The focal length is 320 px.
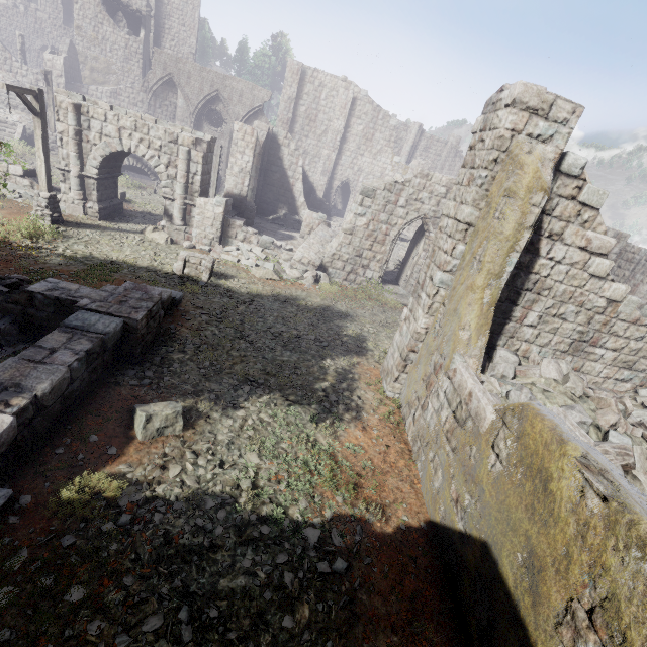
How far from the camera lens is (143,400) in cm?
642

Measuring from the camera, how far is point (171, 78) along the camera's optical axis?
28828 millimetres

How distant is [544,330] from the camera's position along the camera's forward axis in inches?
325

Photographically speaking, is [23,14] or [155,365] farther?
[23,14]

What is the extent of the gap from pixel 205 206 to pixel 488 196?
1290cm

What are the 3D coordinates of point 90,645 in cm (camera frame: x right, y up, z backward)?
(-238, -329, -330)

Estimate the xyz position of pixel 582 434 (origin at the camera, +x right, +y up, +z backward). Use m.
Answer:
(3.16, -1.35, -3.94)

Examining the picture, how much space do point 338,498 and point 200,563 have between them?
7.53ft

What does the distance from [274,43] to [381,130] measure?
46834 millimetres

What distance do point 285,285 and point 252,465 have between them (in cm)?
996

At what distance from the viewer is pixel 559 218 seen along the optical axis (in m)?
7.05

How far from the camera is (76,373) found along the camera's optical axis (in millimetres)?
5578

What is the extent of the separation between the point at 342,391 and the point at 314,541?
3.90 metres

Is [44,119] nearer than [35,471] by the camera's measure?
No

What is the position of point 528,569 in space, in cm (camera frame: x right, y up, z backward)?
(224, -270, -354)

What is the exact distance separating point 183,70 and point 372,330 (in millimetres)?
31100

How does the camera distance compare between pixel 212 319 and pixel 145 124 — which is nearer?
pixel 212 319

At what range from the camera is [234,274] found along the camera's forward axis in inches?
559

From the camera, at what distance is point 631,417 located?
24.2 ft

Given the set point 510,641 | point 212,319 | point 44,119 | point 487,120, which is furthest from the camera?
point 44,119

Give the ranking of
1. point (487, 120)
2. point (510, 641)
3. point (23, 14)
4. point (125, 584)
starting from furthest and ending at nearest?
point (23, 14), point (487, 120), point (125, 584), point (510, 641)

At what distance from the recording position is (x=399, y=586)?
457 centimetres

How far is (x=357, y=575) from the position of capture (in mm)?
4562
